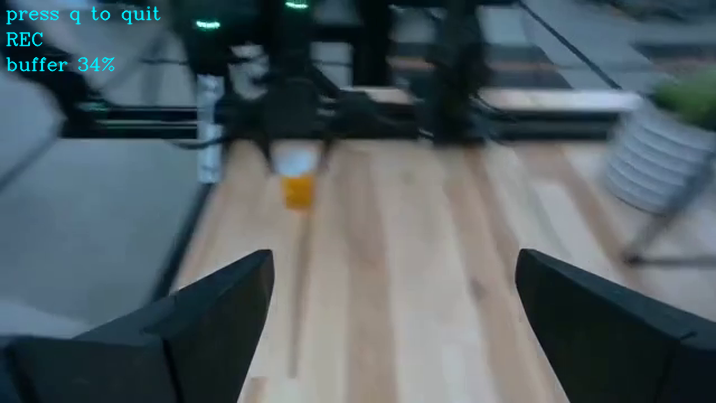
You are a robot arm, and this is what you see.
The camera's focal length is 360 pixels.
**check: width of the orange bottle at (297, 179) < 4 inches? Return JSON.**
{"result": true}

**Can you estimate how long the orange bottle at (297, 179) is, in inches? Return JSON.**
{"result_in": 3.1}

